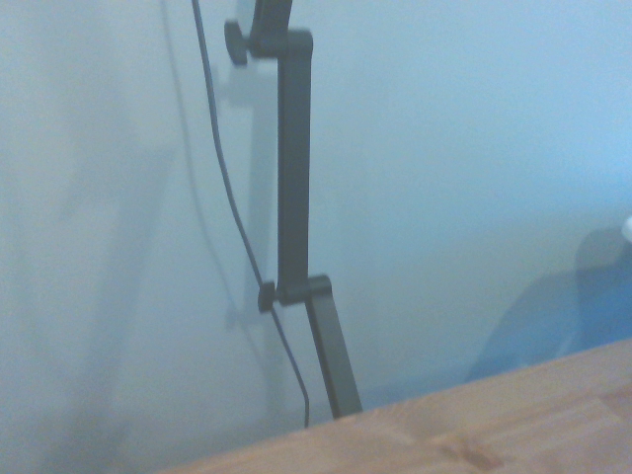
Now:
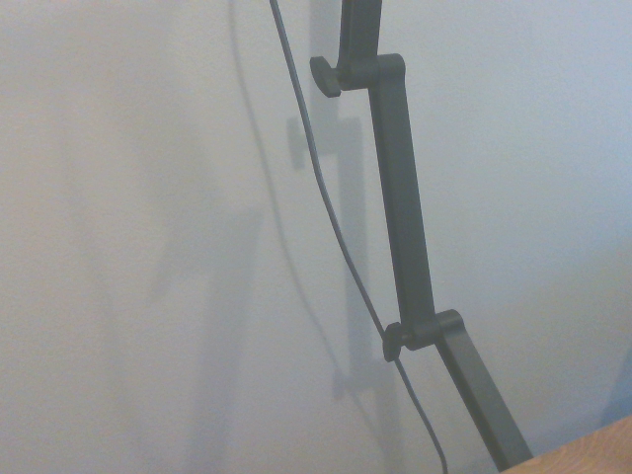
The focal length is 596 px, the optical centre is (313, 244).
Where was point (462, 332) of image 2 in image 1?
[328, 296]
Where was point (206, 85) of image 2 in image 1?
[127, 23]
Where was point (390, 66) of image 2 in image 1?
[299, 44]
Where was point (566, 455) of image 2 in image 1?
[376, 416]
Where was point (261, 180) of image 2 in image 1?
[174, 122]
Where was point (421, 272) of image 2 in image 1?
[300, 238]
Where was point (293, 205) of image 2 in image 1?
[204, 150]
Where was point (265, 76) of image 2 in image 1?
[188, 23]
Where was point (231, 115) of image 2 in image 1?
[149, 55]
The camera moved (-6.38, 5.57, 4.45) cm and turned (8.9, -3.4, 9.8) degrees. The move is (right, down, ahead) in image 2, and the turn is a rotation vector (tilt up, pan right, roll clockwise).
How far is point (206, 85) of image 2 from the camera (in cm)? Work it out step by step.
Match in image 1: (127, 23)
Lens distortion: small
Corrected for the turn = (127, 23) rotated by (-8.9, 3.4, -9.8) degrees = (146, 155)
Shift in y = 155 - 85 = 70 px
Pixels from centre = 155 - 244 = -89 px
Depth = (focal length * move down - pixels from centre * move ahead) / shift = (596 * 5.57 - (-89) * 4.45) / 70 = (3319.72 - (-396.05)) / 70 = 3715.77 / 70 = 53.1 cm
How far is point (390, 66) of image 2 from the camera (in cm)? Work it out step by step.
Match in image 1: (299, 44)
Lens distortion: small
Corrected for the turn = (299, 44) rotated by (-8.9, 3.4, -9.8) degrees = (309, 144)
Shift in x = 309 - 390 = -81 px
Pixels from centre = 309 - 313 = -4 px
Depth = (focal length * move right - pixels from centre * move ahead) / shift = (596 * (-6.38) - (-4) * 4.45) / (-81) = (-3802.48 - (-17.8)) / (-81) = -3784.68 / (-81) = 46.7 cm
